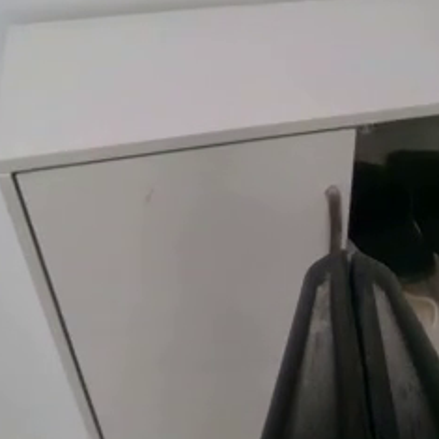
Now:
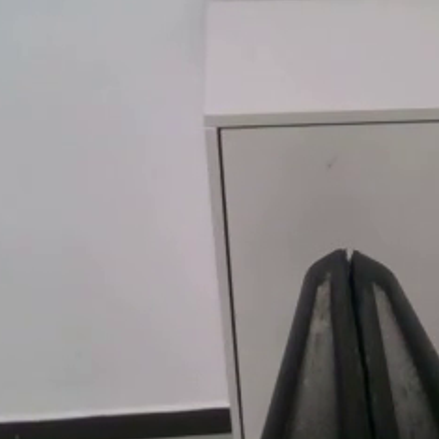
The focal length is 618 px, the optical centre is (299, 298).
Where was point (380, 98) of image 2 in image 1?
[190, 120]
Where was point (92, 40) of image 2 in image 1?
out of view
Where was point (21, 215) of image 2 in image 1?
out of view
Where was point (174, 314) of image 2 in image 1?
[38, 360]
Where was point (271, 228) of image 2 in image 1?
[97, 270]
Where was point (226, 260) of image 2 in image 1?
[54, 310]
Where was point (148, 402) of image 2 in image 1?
out of view
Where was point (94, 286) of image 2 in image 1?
out of view
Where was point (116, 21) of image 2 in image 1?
out of view
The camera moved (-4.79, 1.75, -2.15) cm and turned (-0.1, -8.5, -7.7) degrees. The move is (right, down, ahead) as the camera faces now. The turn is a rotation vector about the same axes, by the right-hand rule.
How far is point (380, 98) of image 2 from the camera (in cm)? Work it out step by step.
Same point in image 1: (190, 120)
Lens distortion: small
Corrected for the turn = (190, 120) rotated by (0.1, 8.5, 7.7) degrees = (307, 114)
Shift in x = 307 - 380 = -73 px
Pixels from centre = 307 - 299 = 8 px
Depth = (focal length × move right - pixels from centre × move ahead) / shift = (618 × (-4.79) - 8 × (-2.15)) / (-73) = (-2960.22 - (-17.2)) / (-73) = -2943.02 / (-73) = 40.3 cm
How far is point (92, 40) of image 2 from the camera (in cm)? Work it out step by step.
Same point in image 1: out of view, so can't triangulate
Estimated depth ≈ 58.8 cm
